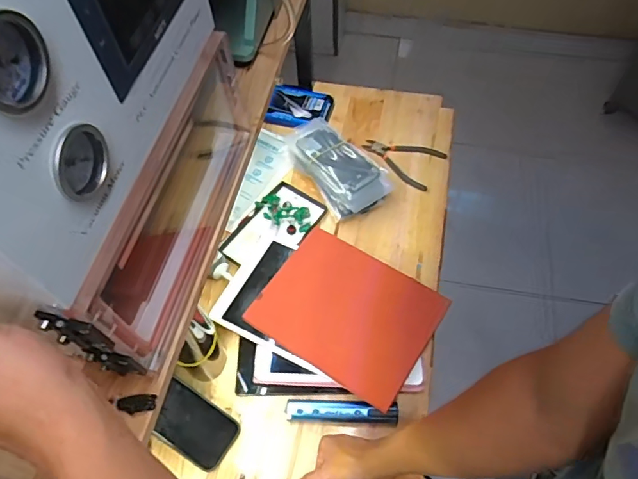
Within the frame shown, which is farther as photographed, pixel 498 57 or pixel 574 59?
pixel 498 57

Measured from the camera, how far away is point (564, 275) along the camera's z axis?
7.327 ft

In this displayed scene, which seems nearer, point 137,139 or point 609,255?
point 137,139

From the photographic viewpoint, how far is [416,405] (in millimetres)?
675

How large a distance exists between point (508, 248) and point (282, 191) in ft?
5.43

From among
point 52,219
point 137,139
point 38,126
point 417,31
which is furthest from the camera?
point 417,31

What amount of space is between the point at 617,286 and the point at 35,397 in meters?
2.40

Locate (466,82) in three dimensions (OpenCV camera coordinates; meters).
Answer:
(0.636, -0.674, 2.088)

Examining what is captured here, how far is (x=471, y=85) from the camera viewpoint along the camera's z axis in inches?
82.12

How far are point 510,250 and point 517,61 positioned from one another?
0.83m

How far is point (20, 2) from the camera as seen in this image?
221mm

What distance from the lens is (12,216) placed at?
243 mm

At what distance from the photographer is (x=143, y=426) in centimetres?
40.1

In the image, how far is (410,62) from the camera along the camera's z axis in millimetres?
2078

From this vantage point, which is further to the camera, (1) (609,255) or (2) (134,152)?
(1) (609,255)

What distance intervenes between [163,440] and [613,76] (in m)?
1.74

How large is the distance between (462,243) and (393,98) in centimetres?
143.9

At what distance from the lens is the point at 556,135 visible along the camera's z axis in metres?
1.73

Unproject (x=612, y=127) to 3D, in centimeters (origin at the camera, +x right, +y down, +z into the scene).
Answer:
(99.3, -37.9, 164.4)

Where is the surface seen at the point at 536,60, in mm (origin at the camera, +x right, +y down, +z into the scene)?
(809, -666, 1805)

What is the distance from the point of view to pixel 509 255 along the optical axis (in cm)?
225.8

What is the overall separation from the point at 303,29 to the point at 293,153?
227mm

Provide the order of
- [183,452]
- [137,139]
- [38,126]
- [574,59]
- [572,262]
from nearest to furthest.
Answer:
[38,126]
[137,139]
[183,452]
[574,59]
[572,262]
